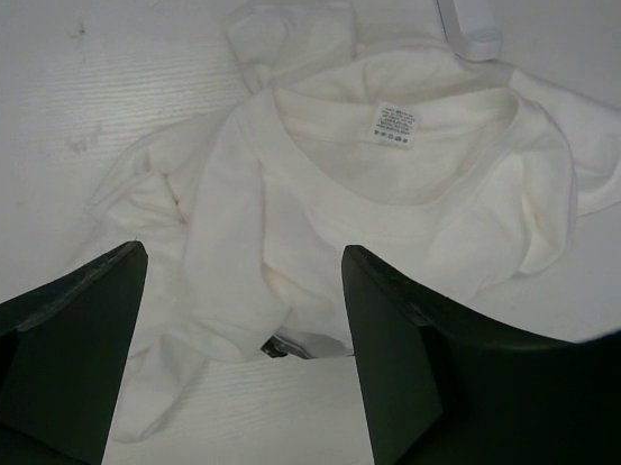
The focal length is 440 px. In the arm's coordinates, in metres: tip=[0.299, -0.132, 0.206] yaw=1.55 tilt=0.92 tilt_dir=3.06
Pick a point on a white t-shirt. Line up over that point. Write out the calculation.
White t-shirt: at (410, 153)
Spot straight below the gripper: (232, 236)
Error right in the image ≈ 0.119 m
Error up in the image ≈ 0.055 m
Image right, in the arm's axes = (cos(yaw), sin(yaw)) = (cos(1.55), sin(1.55)) = (0.021, 1.000)
Image up, in the arm's axes = (-sin(yaw), cos(yaw)) = (-1.000, 0.021)
Move = error right × image right + error up × image up = 0.119 × (0.021, 1.000) + 0.055 × (-1.000, 0.021) = (-0.053, 0.120) m
New position = tip + move = (0.299, -0.132) + (-0.053, 0.120) = (0.246, -0.012) m
Length of the move = √((-0.053)² + 0.120²) = 0.131 m
Lined up before the move (within 0.02 m)? 0.131 ≥ 0.02, so no
